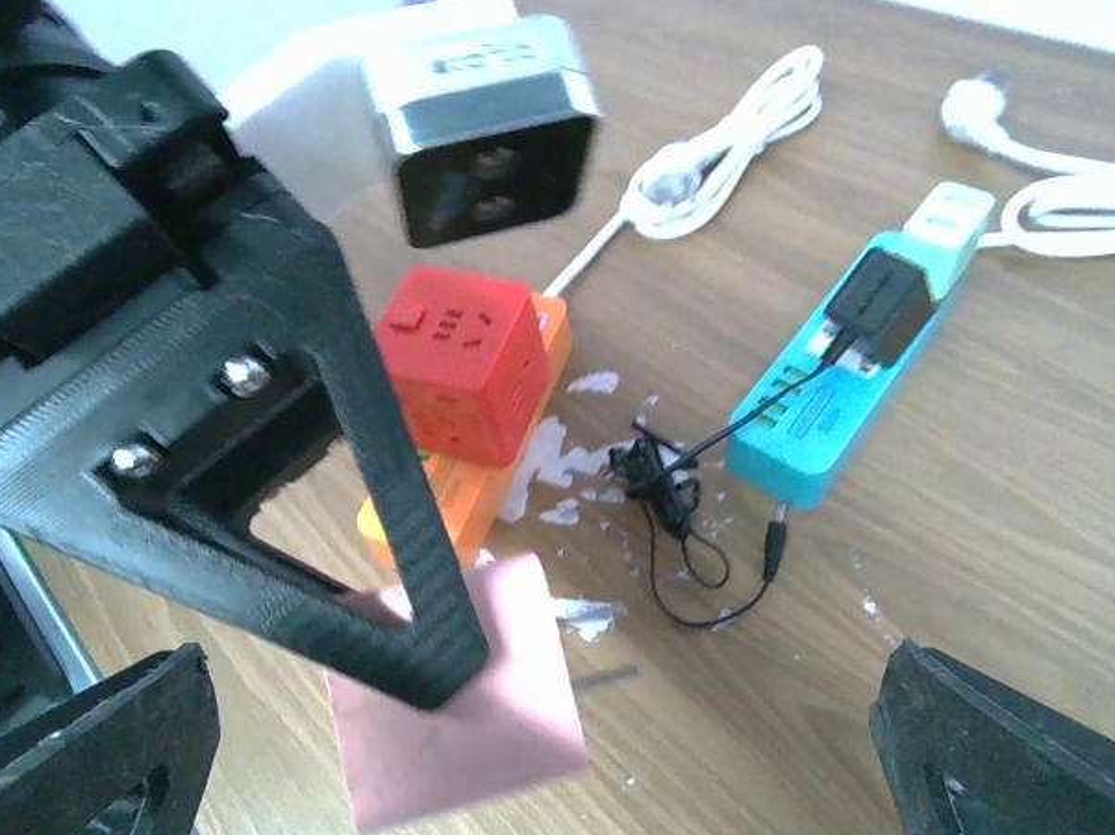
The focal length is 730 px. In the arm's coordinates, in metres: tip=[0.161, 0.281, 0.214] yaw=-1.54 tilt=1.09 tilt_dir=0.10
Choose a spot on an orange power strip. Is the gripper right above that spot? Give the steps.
Orange power strip: pixel (469, 487)
Where the gripper would land: (577, 755)
Offset right in the image ~ -0.060 m
Offset up in the image ~ 0.146 m
Image right, in the arm's axes = (cos(yaw), sin(yaw)) = (cos(-1.54), sin(-1.54)) = (0.031, -1.000)
Image up, in the arm's axes = (-sin(yaw), cos(yaw)) = (1.000, 0.031)
Move = offset right * image right + offset up * image up = -0.060 * (0.031, -1.000) + 0.146 * (1.000, 0.031) = (0.144, 0.065) m
Target = tip + move = (0.161, 0.281) + (0.144, 0.065) = (0.305, 0.346) m
Length of the move = sqrt(0.144**2 + 0.065**2) = 0.158 m
Lined up (within 0.02 m)? 0.158 >= 0.02, so no
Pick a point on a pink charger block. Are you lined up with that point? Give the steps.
Pink charger block: pixel (510, 735)
Where the gripper would land: (577, 755)
Offset right in the image ~ -0.011 m
Offset up in the image ~ 0.002 m
Image right, in the arm's axes = (cos(yaw), sin(yaw)) = (cos(-1.54), sin(-1.54)) = (0.031, -1.000)
Image up, in the arm's axes = (-sin(yaw), cos(yaw)) = (1.000, 0.031)
Move = offset right * image right + offset up * image up = -0.011 * (0.031, -1.000) + 0.002 * (1.000, 0.031) = (0.002, 0.011) m
Target = tip + move = (0.161, 0.281) + (0.002, 0.011) = (0.163, 0.292) m
Length of the move = sqrt(0.002**2 + 0.011**2) = 0.011 m
Lined up (within 0.02 m)? 0.011 < 0.02, so yes
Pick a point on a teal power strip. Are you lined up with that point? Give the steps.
Teal power strip: pixel (793, 450)
Where the gripper would land: (577, 755)
Offset right in the image ~ 0.084 m
Offset up in the image ~ 0.150 m
Image right, in the arm's axes = (cos(yaw), sin(yaw)) = (cos(-1.54), sin(-1.54)) = (0.031, -1.000)
Image up, in the arm's axes = (-sin(yaw), cos(yaw)) = (1.000, 0.031)
Move = offset right * image right + offset up * image up = 0.084 * (0.031, -1.000) + 0.150 * (1.000, 0.031) = (0.153, -0.079) m
Target = tip + move = (0.161, 0.281) + (0.153, -0.079) = (0.314, 0.202) m
Length of the move = sqrt(0.153**2 + (-0.079)**2) = 0.172 m
Lined up (within 0.02 m)? 0.172 >= 0.02, so no
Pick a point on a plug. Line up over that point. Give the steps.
Plug: pixel (880, 310)
Where the gripper would land: (577, 755)
Offset right in the image ~ 0.118 m
Offset up in the image ~ 0.181 m
Image right, in the arm's axes = (cos(yaw), sin(yaw)) = (cos(-1.54), sin(-1.54)) = (0.031, -1.000)
Image up, in the arm's axes = (-sin(yaw), cos(yaw)) = (1.000, 0.031)
Move = offset right * image right + offset up * image up = 0.118 * (0.031, -1.000) + 0.181 * (1.000, 0.031) = (0.185, -0.112) m
Target = tip + move = (0.161, 0.281) + (0.185, -0.112) = (0.346, 0.169) m
Length of the move = sqrt(0.185**2 + (-0.112)**2) = 0.216 m
Lined up already (within 0.02 m)? 0.216 >= 0.02, so no
